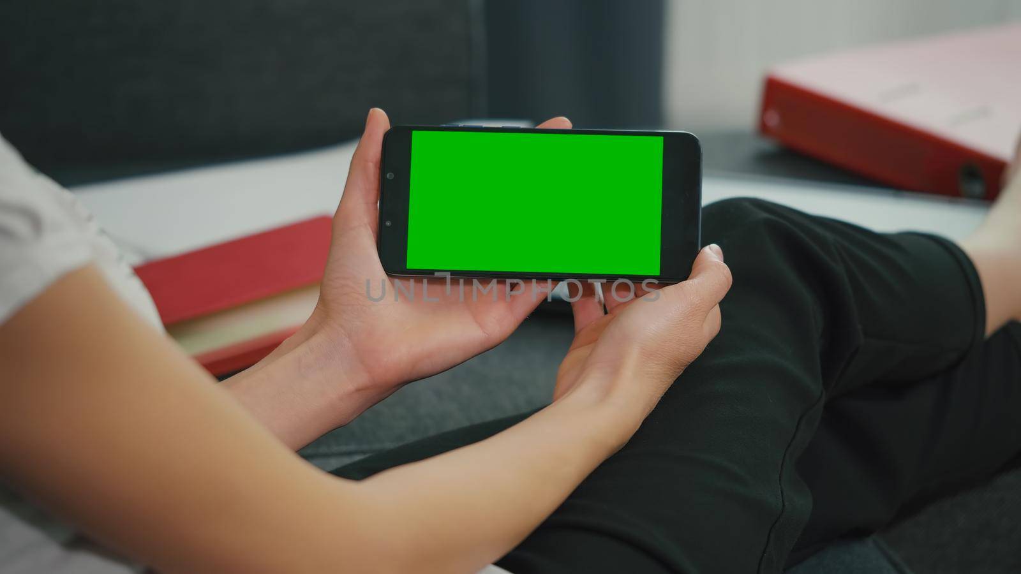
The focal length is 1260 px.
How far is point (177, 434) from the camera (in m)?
0.39
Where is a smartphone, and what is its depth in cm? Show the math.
Position in the image: (538, 202)
Edges: (382, 199), (700, 205)
Size in the image = sqrt((700 - 382)^2 + (205 - 199)^2) = 318 px
Real size ≈ 15.1 cm
Distance = focal length * real size / size in the image = 1260 * 15.1 / 318 = 59.8 cm
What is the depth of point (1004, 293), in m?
0.64
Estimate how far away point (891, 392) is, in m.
0.62
